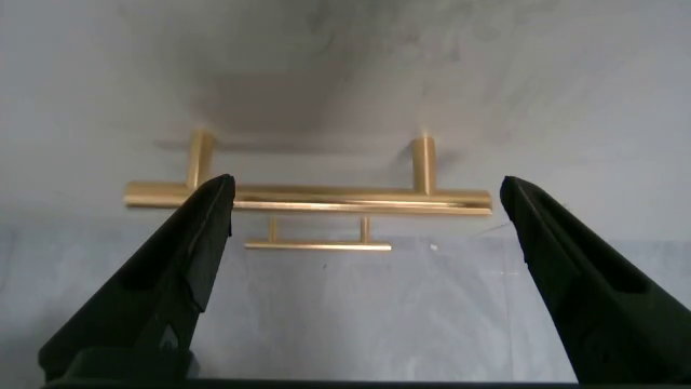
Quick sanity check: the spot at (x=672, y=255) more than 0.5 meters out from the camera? yep
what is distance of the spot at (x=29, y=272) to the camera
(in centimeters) 56.7 centimeters
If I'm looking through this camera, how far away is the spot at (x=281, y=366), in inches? 21.8 inches
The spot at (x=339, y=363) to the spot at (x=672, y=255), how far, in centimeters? 62.2 centimeters
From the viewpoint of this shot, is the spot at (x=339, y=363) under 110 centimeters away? yep
